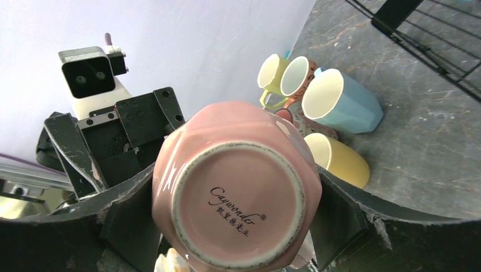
Of the two, the pink cup seen at (237, 190) and the light blue cup seen at (341, 105), which one is farther back?
The light blue cup is further.
How wide is the light blue cup seen at (341, 105) where the fingers would close on it in inches?
Just about 2.9 in.
Need the light blue cup seen at (341, 105)'s length. Answer in inches.
That's around 4.9 in.
